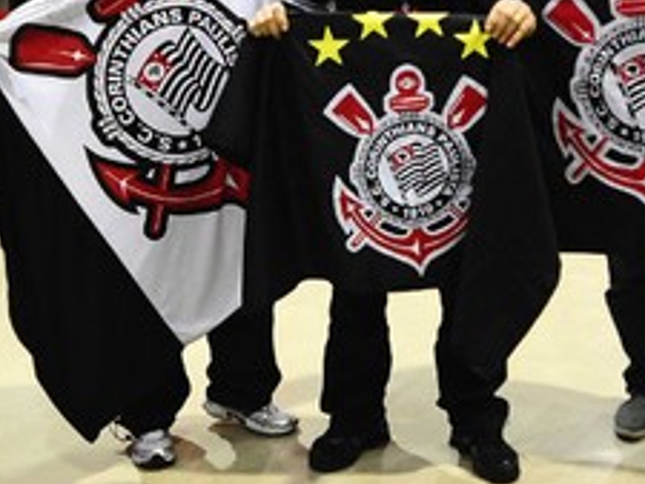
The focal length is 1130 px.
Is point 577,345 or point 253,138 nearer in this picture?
point 253,138

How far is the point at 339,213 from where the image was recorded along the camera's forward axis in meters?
2.63

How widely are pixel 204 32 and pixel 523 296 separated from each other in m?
0.98

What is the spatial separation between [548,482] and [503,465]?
12cm

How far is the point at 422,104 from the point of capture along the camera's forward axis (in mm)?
2574

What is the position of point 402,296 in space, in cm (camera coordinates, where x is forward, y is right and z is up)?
(415, 29, -19)

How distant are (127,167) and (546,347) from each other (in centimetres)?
155

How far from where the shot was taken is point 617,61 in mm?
2577

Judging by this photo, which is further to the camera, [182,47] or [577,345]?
[577,345]

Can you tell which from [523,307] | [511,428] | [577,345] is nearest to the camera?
[523,307]

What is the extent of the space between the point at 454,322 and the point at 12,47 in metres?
1.19

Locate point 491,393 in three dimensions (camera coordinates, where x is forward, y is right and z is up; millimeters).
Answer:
(2826, 417, -369)

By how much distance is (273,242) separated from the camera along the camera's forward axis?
266 cm

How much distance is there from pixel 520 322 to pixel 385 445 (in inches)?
22.8

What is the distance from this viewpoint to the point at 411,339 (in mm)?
3715

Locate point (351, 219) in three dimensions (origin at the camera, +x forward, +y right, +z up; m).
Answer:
(2.62, 0.07, 0.06)

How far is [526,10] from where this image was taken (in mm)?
2462

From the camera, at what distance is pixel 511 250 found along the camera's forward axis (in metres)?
2.55

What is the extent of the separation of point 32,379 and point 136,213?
1.01 metres

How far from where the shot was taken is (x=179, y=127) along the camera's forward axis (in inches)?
107

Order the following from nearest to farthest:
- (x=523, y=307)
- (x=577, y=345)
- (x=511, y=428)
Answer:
(x=523, y=307) → (x=511, y=428) → (x=577, y=345)

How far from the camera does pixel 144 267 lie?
2.72 metres

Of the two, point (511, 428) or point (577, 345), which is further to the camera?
point (577, 345)
